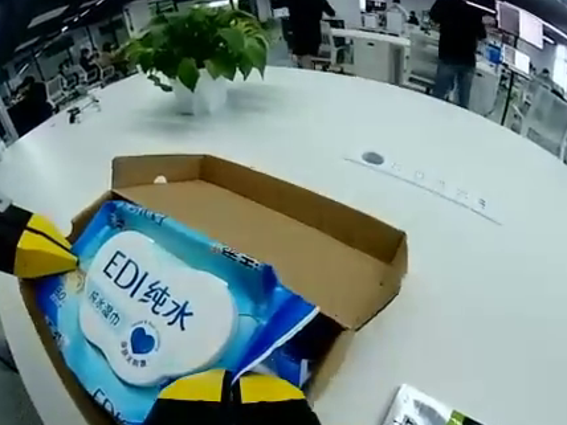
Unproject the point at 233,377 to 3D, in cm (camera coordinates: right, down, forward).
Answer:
(-1.8, 6.6, 9.6)

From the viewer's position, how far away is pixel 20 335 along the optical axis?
21.1cm

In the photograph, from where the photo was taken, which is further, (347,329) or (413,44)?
(413,44)

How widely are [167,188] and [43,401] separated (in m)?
0.302

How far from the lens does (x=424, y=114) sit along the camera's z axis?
670mm

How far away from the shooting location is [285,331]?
4.25 inches

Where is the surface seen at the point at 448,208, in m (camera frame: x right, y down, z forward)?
(0.256, -0.014, 0.376)

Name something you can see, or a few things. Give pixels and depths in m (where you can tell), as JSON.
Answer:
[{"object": "potted plant", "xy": [196, 48], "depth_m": 0.527}, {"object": "table", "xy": [494, 293]}, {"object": "open brown cardboard shoe box", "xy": [315, 233], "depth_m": 0.313}]

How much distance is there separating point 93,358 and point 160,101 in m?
0.922

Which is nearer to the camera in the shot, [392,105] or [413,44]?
[392,105]

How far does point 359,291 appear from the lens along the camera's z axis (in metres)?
0.209

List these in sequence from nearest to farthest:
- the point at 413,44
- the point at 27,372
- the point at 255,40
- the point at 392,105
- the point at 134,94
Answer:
the point at 27,372, the point at 255,40, the point at 392,105, the point at 134,94, the point at 413,44

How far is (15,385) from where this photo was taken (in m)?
0.165

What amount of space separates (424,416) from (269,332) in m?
0.191

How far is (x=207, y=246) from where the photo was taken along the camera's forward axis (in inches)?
5.69

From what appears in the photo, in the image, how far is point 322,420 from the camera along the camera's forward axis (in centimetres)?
18.0

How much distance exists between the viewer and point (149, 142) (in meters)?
0.582

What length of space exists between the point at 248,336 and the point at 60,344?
0.125m
